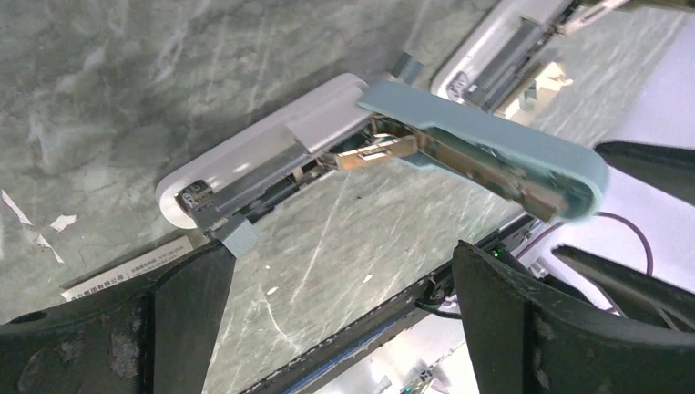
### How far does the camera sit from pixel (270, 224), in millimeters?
Roughly 222 mm from the viewpoint.

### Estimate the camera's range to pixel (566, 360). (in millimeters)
Roughly 67 mm.

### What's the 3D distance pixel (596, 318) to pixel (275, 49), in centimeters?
Best guess: 13.8 cm.

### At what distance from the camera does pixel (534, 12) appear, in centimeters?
It's roughly 20.5 cm from the lens.

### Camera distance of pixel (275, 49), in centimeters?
Pixel (275, 49) sits about 15.5 cm away.

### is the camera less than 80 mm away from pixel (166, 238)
no

